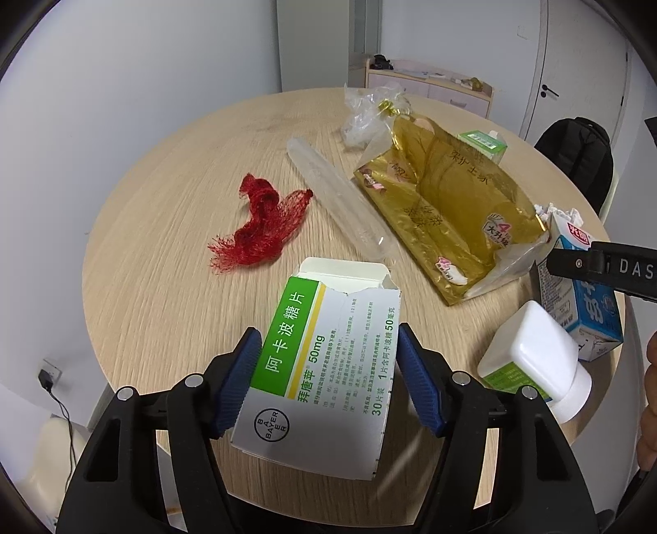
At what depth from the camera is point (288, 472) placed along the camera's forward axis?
0.293 ft

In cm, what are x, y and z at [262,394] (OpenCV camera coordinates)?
(-2.7, 5.2, 9.4)

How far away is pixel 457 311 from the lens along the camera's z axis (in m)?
0.143

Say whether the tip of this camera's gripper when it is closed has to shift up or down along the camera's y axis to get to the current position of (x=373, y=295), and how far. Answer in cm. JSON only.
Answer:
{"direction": "up", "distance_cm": 2.2}

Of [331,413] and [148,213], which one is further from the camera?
[148,213]

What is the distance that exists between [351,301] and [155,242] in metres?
0.183

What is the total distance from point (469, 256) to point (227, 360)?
0.532 feet

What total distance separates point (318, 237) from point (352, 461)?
0.147 meters

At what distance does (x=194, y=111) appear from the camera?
0.758m

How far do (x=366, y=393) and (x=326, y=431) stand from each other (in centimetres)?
2.2

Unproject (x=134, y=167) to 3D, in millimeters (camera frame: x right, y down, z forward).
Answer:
(-327, -176, 313)

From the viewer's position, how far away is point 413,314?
14.3cm

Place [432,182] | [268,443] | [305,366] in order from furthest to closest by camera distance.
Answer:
[432,182] > [305,366] > [268,443]

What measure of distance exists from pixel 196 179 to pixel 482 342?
31.6 centimetres

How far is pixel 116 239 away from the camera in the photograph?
0.196 metres

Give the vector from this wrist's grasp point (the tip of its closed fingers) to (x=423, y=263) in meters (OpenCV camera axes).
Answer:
(0.066, -0.039, 0.030)

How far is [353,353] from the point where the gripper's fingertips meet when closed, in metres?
0.028

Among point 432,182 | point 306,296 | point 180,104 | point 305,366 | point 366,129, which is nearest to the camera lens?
point 305,366

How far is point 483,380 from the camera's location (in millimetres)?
112

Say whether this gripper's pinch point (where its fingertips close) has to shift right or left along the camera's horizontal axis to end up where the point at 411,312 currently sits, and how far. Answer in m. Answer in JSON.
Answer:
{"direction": "right", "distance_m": 0.052}

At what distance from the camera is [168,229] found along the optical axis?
19.9 cm

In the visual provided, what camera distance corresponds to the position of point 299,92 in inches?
21.61

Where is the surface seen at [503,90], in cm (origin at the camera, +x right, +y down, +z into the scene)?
(135.2, -136.5, 117.8)

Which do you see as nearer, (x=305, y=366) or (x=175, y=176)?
(x=305, y=366)

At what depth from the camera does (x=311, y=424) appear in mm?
86

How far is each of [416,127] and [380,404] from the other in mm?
198

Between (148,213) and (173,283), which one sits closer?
(173,283)
